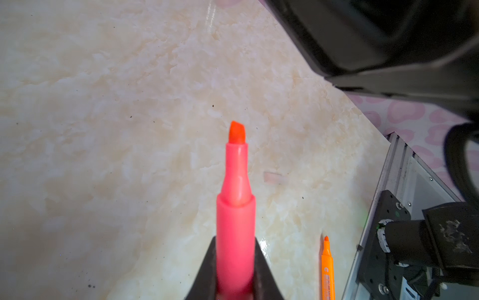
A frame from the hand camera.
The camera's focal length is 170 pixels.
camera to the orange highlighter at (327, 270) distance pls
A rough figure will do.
0.24 metres.

